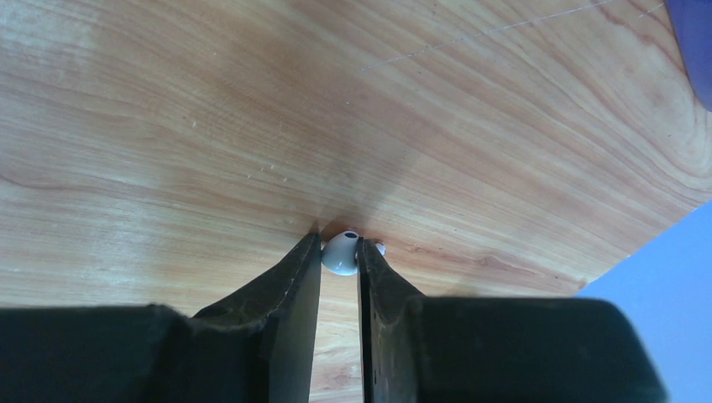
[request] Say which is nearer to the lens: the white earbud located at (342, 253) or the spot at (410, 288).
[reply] spot at (410, 288)
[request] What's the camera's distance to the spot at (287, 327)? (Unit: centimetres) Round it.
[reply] 7
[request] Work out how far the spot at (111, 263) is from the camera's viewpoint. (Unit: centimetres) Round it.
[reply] 13
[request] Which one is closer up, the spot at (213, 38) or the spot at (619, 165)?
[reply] spot at (213, 38)
